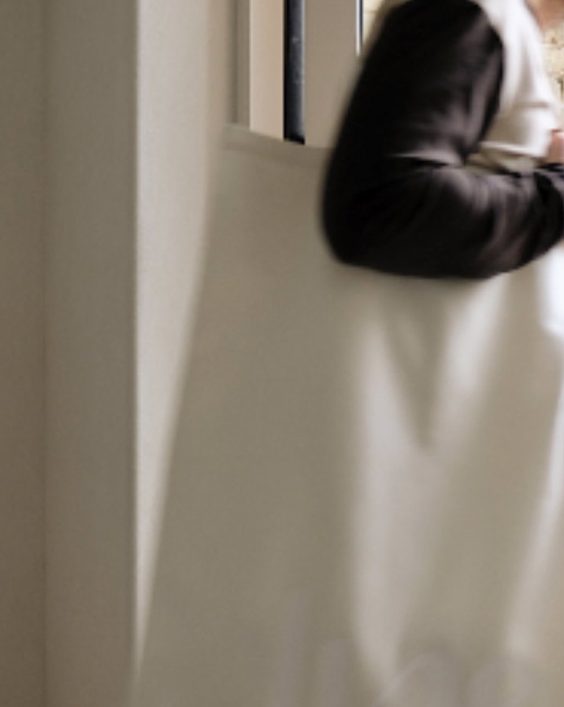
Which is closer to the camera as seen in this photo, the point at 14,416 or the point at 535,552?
the point at 535,552

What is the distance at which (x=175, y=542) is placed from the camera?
87 cm

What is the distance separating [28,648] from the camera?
1.98 m

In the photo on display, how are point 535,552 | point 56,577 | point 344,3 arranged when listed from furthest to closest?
1. point 56,577
2. point 344,3
3. point 535,552

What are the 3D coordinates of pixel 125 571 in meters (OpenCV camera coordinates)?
(-0.24, 0.33, 1.65)

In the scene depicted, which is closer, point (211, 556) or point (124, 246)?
point (211, 556)

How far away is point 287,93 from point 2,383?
74cm

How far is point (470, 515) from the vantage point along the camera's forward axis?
0.78m

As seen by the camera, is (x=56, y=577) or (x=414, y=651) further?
(x=56, y=577)

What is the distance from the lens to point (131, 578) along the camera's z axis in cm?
163

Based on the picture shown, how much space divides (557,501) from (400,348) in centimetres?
16

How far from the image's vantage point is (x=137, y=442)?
1625mm

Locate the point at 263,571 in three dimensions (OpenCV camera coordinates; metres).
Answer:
(-0.01, 0.17, 0.82)

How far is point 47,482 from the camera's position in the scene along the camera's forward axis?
6.57 feet

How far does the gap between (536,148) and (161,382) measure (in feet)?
3.03

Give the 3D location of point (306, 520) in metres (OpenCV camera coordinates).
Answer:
(0.02, 0.13, 0.82)

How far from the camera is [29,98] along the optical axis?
2.01 m

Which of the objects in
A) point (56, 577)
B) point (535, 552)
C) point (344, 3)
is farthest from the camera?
point (56, 577)

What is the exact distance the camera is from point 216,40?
66.8 inches

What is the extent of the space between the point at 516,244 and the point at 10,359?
1.37m

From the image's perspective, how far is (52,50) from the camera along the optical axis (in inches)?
78.6

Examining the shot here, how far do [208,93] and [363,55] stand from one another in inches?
35.3

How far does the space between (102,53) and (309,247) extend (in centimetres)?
103
